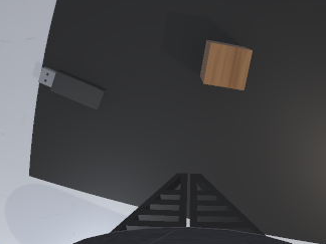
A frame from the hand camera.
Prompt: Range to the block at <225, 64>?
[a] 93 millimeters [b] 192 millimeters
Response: [b]

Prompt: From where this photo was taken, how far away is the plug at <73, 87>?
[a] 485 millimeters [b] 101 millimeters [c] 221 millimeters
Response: [c]

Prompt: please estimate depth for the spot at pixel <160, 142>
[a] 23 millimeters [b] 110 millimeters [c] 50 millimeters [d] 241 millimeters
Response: [d]

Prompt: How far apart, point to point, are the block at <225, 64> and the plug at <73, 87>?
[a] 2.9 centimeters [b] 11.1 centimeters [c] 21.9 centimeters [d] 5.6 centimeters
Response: [b]

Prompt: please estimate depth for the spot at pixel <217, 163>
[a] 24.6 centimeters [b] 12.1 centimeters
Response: [a]

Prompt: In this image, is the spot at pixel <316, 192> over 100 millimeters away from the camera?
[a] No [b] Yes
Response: [b]

